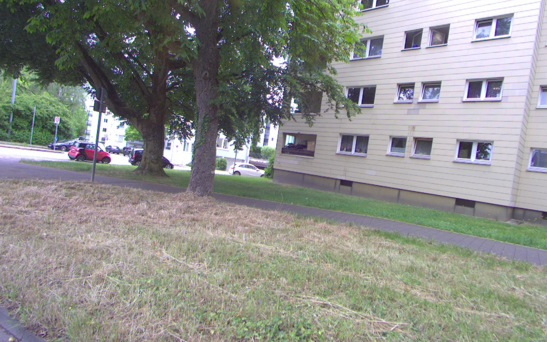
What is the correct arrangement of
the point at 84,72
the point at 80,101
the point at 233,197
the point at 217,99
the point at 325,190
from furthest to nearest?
the point at 80,101, the point at 325,190, the point at 84,72, the point at 233,197, the point at 217,99

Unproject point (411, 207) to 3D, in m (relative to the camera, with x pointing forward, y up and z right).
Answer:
(14.69, -1.58, 6.15)

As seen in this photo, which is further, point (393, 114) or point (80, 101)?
point (80, 101)

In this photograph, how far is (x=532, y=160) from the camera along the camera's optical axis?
14.4 meters

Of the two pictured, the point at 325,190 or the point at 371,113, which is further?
the point at 325,190

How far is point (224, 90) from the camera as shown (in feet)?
24.7

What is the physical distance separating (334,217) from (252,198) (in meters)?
3.74

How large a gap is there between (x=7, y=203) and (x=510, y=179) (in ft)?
53.3

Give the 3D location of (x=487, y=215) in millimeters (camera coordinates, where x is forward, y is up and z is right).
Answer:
(13942, -1812, 9095)

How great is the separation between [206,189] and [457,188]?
1202cm

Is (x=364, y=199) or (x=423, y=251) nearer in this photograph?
(x=423, y=251)

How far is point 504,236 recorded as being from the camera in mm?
8778

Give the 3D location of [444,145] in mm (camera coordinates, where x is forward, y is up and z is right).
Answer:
(15333, 1139, 7956)

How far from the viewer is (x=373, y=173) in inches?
696

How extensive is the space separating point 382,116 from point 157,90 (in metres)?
11.4

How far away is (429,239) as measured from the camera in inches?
280

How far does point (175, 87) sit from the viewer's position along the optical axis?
1874 cm

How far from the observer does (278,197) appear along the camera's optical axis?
13.1m

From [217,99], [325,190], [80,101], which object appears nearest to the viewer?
[217,99]

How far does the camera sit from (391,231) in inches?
303

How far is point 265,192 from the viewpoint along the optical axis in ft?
48.1

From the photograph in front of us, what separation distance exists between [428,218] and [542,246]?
3761mm

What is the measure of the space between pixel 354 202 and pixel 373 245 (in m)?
9.18
